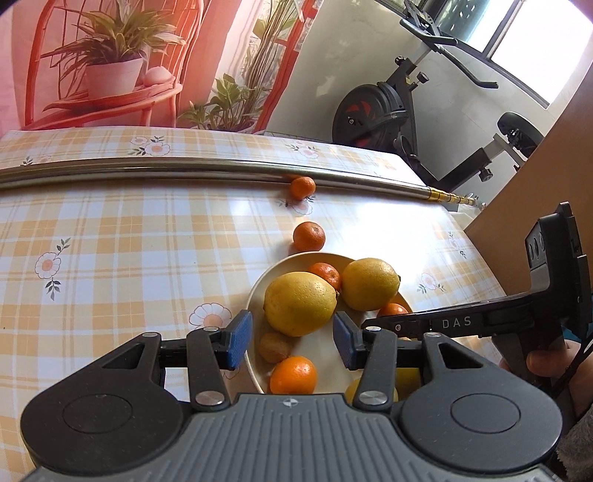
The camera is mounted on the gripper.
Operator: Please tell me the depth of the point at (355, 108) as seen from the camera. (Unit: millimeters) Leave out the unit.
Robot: 1268
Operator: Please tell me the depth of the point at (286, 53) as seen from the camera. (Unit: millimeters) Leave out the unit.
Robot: 799
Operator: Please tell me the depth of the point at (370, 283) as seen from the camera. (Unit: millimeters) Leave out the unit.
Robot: 260
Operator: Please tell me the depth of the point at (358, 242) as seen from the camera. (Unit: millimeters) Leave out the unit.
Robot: 372
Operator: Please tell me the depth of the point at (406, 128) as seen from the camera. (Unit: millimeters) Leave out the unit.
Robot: 1064
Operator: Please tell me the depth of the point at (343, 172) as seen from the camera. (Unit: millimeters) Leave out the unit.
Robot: 421
